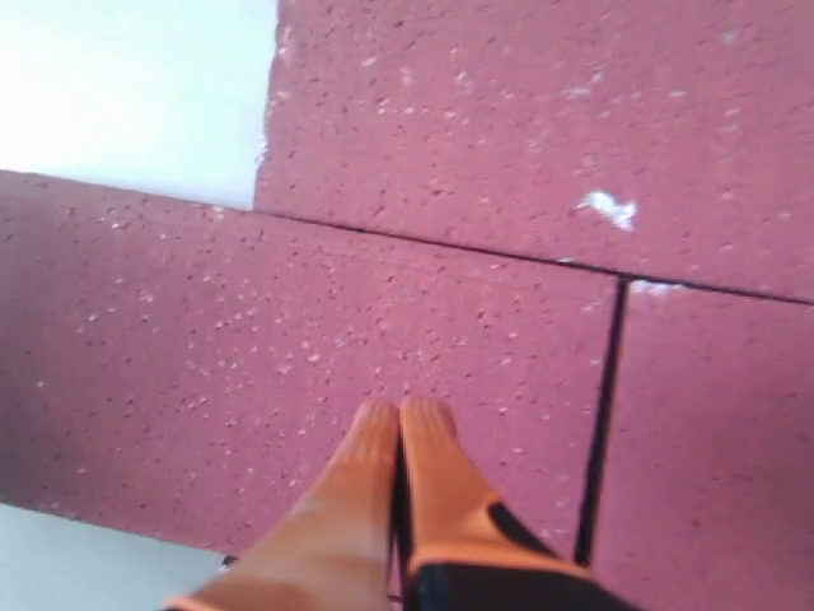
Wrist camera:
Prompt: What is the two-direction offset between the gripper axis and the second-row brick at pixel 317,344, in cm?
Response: 2.8 centimetres to the left, 2.2 centimetres down

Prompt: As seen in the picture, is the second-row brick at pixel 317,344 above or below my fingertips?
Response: above

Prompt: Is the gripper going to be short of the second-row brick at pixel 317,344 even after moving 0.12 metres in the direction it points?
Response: no

